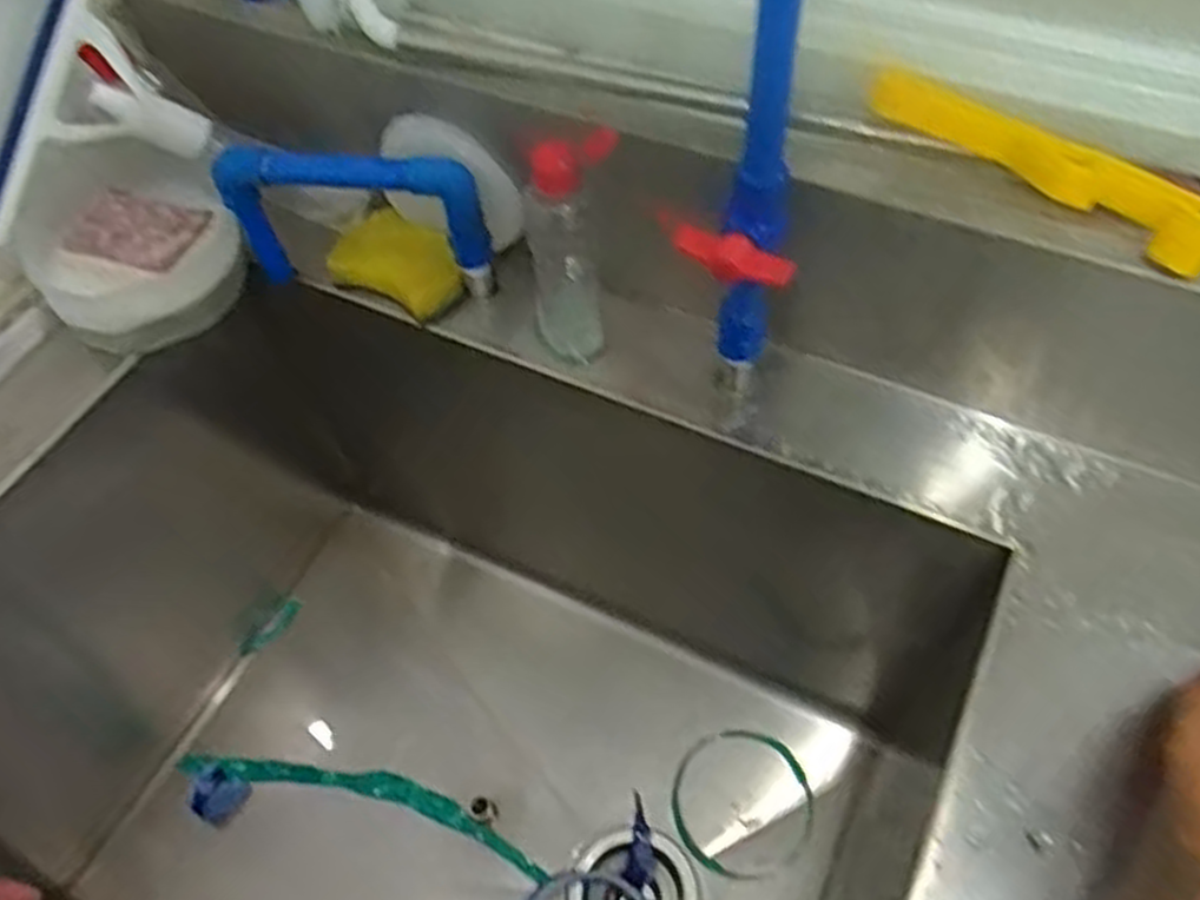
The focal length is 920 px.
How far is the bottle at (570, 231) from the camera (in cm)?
59.1
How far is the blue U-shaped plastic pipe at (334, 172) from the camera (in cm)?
64.0
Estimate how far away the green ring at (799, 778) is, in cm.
84.0
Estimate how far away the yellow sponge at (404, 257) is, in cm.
68.0
